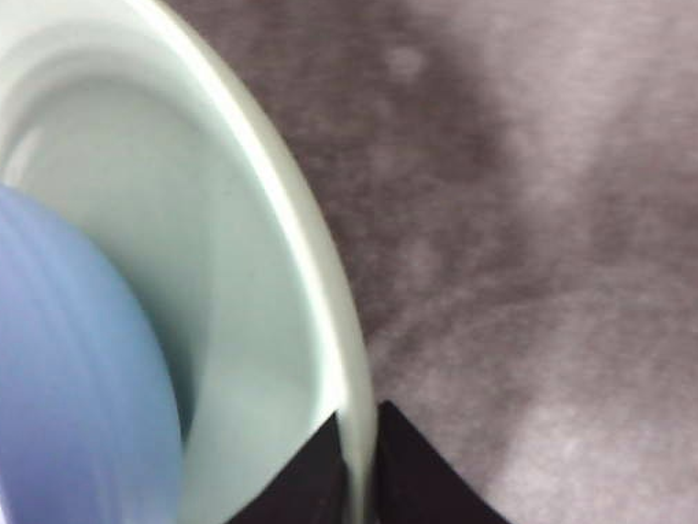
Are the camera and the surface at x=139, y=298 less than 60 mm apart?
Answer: no
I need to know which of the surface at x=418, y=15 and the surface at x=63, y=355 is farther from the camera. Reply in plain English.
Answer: Of the surface at x=418, y=15 and the surface at x=63, y=355, the one farther from the camera is the surface at x=418, y=15.
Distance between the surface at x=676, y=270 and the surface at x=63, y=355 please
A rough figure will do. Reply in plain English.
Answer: The 3D distance between the surface at x=676, y=270 and the surface at x=63, y=355 comes to 104 mm.
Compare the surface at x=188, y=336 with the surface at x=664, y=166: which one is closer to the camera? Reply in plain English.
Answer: From the camera's viewpoint, the closer of the surface at x=188, y=336 and the surface at x=664, y=166 is the surface at x=664, y=166.
